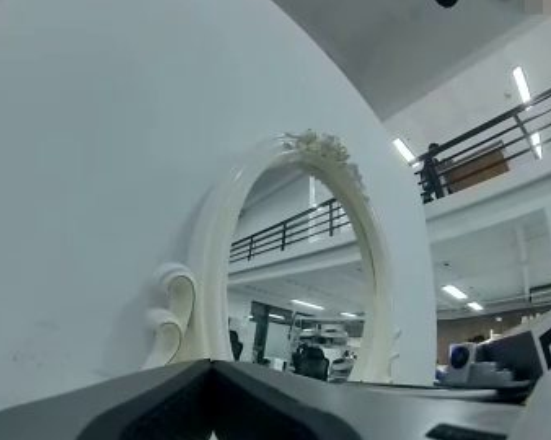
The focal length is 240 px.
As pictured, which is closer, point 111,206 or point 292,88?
point 111,206

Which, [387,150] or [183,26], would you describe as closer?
[183,26]

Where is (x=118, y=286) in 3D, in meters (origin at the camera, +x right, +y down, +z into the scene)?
(-0.223, 0.096, 0.296)

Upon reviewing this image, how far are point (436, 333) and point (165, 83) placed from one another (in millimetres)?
1380

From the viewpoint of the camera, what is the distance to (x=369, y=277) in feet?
2.193

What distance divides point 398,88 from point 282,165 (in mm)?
5016

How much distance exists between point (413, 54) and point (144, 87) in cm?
502.1

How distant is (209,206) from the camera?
15.30 inches

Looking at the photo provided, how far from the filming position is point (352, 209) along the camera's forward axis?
0.697m

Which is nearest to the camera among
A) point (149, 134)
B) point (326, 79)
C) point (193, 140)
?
point (149, 134)

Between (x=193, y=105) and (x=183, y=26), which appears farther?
(x=183, y=26)

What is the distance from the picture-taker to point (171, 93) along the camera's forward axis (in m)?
0.471

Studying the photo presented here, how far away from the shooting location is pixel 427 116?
4.636 m

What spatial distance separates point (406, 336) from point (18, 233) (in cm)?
105.7

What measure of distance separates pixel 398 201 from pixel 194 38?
0.995m

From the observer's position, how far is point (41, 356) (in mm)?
196

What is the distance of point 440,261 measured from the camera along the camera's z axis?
4.128 meters

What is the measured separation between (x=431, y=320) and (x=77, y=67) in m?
1.461

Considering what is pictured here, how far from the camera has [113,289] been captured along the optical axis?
291 mm

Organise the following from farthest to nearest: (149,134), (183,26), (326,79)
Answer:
(326,79), (183,26), (149,134)

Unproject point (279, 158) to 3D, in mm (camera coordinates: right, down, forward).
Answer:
(11, -128, 514)

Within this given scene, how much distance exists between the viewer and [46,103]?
11.34 inches

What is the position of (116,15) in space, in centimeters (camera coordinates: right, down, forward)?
(-37.4, -54.5, 44.2)
